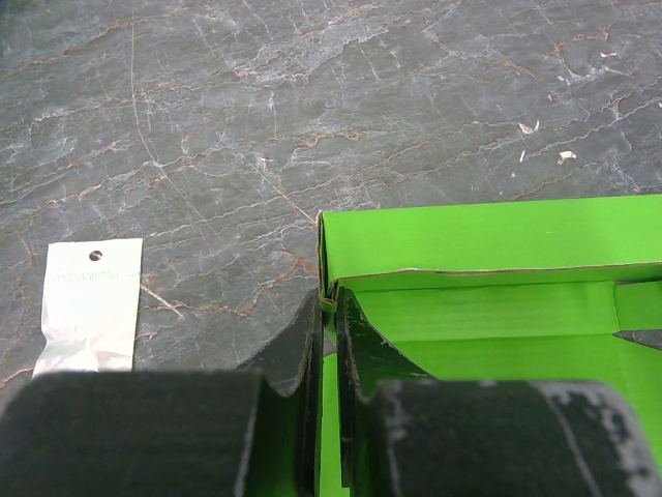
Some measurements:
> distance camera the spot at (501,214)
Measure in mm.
111mm
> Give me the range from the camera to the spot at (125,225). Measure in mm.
210mm
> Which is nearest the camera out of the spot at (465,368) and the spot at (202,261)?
the spot at (465,368)
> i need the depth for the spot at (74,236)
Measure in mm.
209mm
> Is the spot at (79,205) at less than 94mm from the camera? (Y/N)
N
